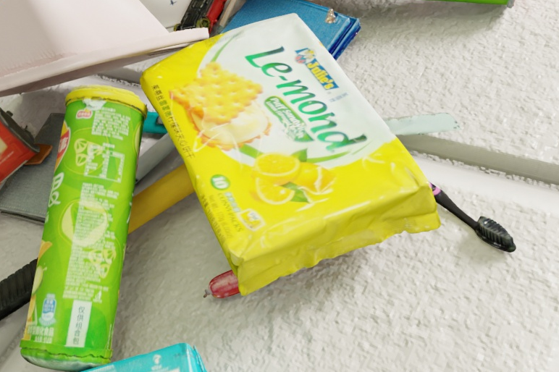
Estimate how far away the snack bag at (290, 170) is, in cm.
54.2
